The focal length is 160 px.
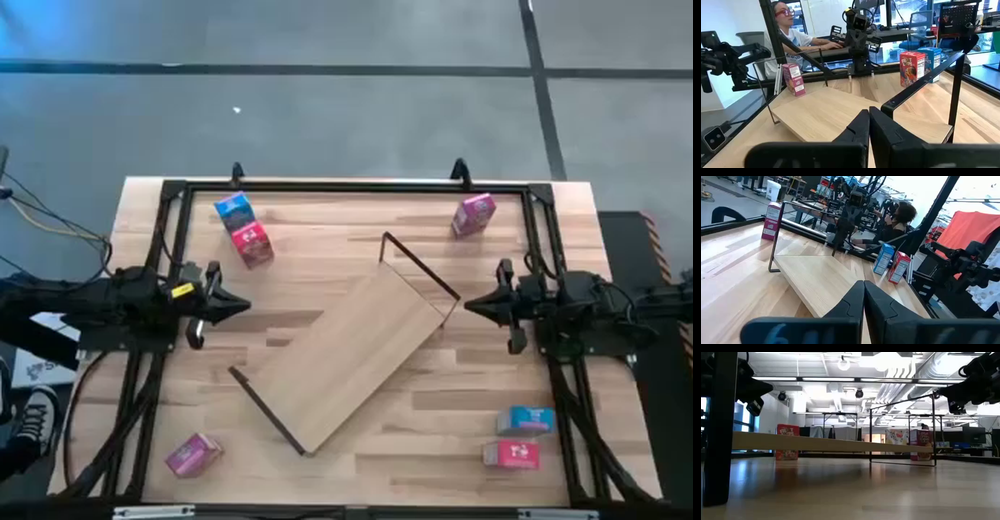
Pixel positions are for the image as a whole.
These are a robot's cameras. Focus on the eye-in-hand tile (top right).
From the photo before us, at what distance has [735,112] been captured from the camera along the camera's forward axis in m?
2.656

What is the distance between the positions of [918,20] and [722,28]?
3.588 m

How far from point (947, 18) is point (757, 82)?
7.626 ft

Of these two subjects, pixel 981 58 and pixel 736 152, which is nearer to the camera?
pixel 736 152

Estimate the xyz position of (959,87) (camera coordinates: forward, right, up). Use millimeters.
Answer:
(258, 182, -6)

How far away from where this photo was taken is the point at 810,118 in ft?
1.247

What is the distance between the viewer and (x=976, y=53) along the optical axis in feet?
10.850

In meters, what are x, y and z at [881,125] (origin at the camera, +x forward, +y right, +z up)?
(0.074, 0.015, -0.020)

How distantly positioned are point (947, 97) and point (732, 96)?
3577 mm

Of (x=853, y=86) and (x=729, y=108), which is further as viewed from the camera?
(x=729, y=108)

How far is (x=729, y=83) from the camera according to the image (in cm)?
294.4

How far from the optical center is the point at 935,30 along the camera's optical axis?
2.274m

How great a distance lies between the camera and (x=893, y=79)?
0.668 metres

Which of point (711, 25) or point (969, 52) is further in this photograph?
point (969, 52)

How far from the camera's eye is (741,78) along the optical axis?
79.2 centimetres

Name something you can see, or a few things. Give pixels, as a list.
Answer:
- seated person (787, 33)

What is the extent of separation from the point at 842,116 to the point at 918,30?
10.350 feet

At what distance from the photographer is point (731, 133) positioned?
0.432 m
